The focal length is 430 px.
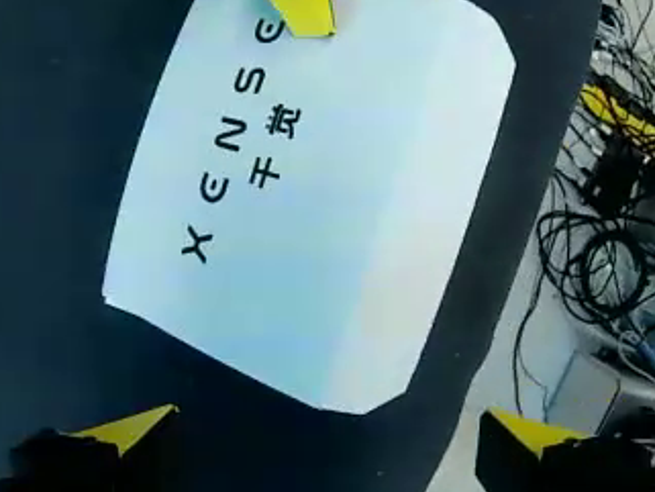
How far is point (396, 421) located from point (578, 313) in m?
0.89

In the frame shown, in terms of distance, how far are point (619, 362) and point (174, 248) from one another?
3.582 feet

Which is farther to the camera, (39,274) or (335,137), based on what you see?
(39,274)

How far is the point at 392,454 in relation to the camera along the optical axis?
0.28 metres

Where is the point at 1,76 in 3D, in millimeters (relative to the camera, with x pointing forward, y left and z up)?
(235, 243, 129)

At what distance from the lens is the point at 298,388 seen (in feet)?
0.61

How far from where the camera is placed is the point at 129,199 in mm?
218

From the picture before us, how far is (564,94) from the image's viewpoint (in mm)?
252

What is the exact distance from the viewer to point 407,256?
0.580 feet

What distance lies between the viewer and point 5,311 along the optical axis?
0.26 meters

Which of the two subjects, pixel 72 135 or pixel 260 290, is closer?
pixel 260 290

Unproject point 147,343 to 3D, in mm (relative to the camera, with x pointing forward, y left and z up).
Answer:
(262, 119, -64)

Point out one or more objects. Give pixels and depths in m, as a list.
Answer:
- box [319, 190]: 0.181 m

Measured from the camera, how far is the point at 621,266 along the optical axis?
3.039ft

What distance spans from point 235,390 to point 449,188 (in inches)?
7.34

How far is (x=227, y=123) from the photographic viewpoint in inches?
7.85

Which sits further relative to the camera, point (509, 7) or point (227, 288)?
point (509, 7)

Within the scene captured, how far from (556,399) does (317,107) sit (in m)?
1.09
